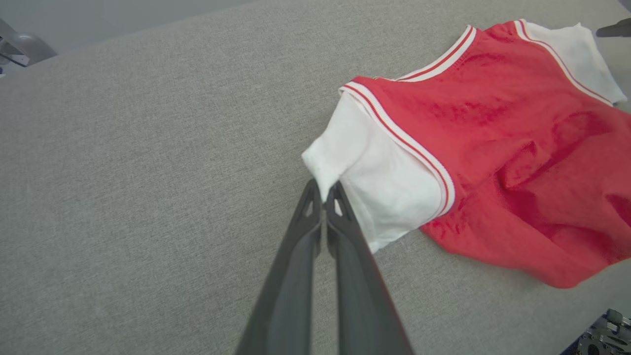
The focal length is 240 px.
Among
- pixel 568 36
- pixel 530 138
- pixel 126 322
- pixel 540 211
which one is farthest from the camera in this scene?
pixel 568 36

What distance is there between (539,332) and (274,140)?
28.1 centimetres

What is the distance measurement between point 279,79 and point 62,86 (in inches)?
8.27

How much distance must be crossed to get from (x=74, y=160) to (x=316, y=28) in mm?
263

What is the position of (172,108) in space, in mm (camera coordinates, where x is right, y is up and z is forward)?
(-128, 55, 214)

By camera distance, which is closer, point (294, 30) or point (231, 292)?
point (231, 292)

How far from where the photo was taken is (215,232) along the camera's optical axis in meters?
0.183

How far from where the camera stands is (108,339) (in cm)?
15.6

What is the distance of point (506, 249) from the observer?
18.7 centimetres

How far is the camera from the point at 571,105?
9.52 inches

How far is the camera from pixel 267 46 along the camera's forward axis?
0.820ft

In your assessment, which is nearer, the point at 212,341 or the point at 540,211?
the point at 212,341

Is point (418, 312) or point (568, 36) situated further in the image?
point (568, 36)

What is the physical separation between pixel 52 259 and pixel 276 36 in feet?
0.905

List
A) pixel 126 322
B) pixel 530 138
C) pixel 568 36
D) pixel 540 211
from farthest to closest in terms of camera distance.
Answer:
pixel 568 36 > pixel 530 138 > pixel 540 211 > pixel 126 322

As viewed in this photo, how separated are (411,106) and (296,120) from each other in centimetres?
10.2

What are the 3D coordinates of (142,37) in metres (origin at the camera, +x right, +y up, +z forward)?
(-0.184, 0.141, 0.249)

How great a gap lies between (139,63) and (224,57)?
84mm

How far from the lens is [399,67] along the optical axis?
0.827ft

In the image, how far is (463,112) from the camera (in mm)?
223

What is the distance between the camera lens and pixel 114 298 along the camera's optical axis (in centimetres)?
16.4

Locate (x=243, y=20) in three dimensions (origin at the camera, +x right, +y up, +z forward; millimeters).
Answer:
(-79, 166, 265)

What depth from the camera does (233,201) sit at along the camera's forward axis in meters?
0.191
